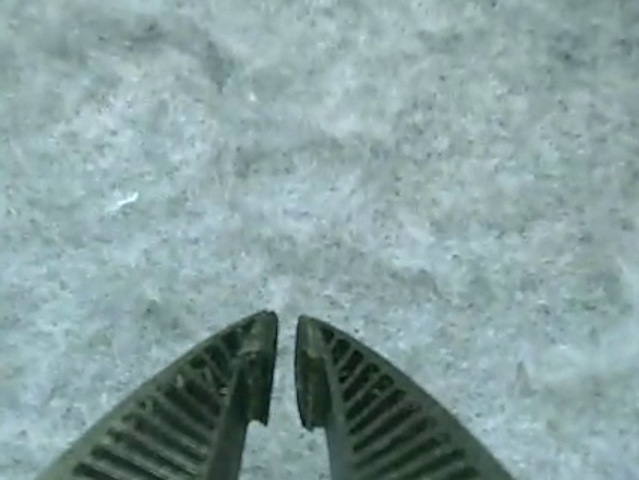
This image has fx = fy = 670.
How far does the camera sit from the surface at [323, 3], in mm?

156 mm

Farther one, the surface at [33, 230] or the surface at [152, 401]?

the surface at [33, 230]

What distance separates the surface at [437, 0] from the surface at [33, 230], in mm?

106 mm

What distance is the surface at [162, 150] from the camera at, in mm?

154 mm

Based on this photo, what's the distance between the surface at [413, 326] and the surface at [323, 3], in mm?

77 mm

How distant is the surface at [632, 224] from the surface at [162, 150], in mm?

105 mm

